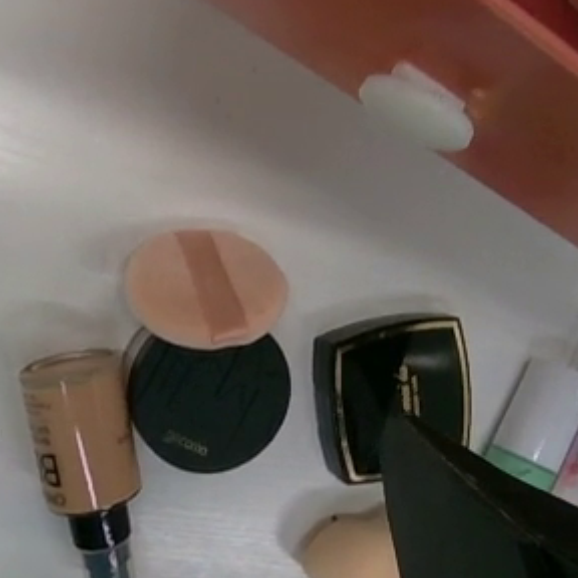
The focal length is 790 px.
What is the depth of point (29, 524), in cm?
30.5
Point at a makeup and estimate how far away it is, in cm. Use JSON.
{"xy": [77, 408], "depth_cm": 27.1}
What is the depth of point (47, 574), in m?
0.311
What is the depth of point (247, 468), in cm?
33.1
